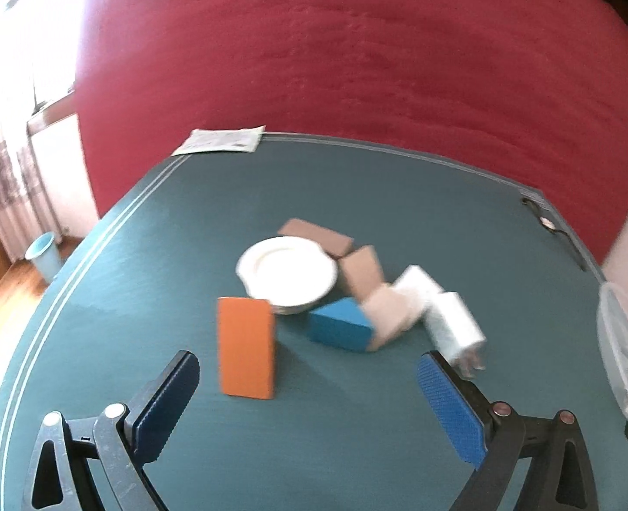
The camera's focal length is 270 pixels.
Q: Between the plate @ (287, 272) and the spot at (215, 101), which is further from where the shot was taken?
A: The spot at (215, 101)
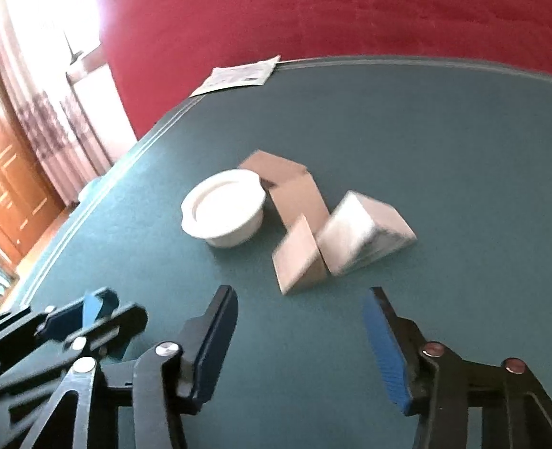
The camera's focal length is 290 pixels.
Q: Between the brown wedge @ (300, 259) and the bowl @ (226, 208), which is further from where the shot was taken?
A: The bowl
